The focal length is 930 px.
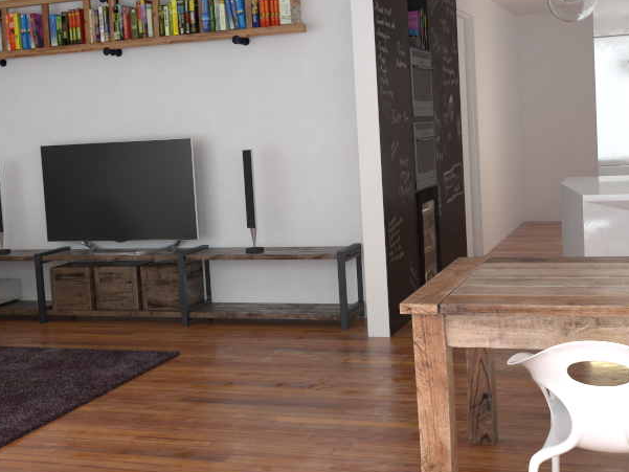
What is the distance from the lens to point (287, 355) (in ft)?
17.7

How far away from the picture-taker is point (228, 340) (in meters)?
5.85

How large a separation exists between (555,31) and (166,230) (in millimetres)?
6369

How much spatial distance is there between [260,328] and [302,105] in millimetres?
1519

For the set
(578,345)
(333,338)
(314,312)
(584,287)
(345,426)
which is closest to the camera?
(578,345)

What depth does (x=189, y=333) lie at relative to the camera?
20.1 ft

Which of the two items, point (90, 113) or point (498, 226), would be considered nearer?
point (90, 113)

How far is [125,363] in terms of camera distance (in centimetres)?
534

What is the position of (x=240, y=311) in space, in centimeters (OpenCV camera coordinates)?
(-50, 50, 629)

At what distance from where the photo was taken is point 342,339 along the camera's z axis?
18.7ft

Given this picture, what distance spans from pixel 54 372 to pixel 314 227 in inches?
78.1

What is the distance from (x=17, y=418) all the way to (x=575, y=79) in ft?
27.5

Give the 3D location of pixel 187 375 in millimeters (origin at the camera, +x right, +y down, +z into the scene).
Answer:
(-684, 751, 5084)

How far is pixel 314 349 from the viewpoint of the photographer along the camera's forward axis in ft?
18.0

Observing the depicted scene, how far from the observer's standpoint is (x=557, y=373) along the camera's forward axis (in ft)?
8.20

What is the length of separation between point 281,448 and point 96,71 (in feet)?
12.7

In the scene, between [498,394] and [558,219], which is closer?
[498,394]

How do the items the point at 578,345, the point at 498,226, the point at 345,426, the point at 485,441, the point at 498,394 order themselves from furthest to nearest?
the point at 498,226 > the point at 498,394 > the point at 345,426 > the point at 485,441 > the point at 578,345

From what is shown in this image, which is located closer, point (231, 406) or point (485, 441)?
point (485, 441)

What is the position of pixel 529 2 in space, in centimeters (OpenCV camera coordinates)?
(231, -251, 982)

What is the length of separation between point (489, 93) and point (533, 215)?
2600 mm

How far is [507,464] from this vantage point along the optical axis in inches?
138

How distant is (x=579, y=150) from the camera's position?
1102cm
